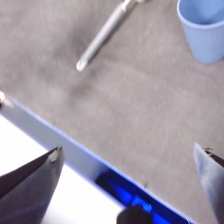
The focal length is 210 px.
- the cup at (211, 30) fingertip range: 22.2 cm
